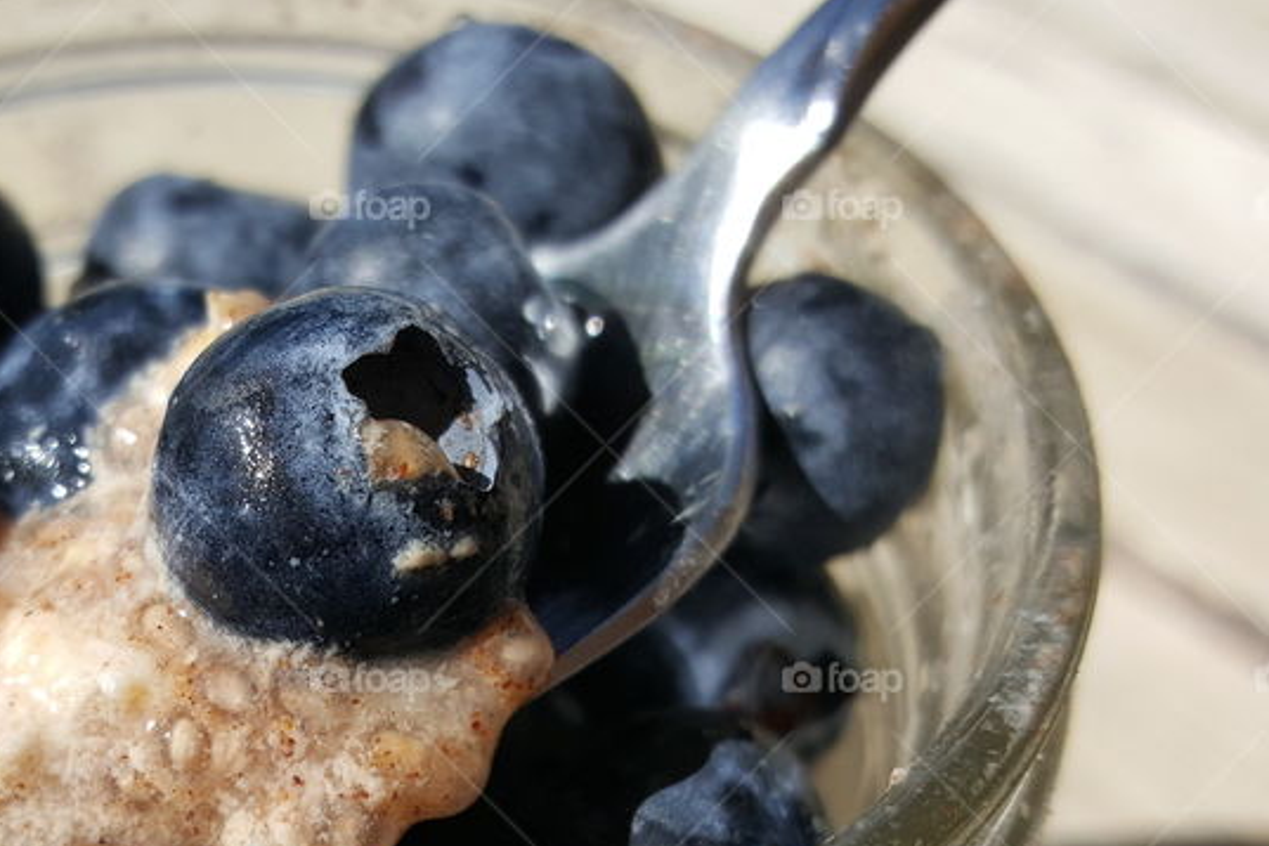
how wide the ripe blueberry at (346, 478) is?
1.6 cm
Depth estimate for the ripe blueberry at (346, 478), please.
12.6 cm
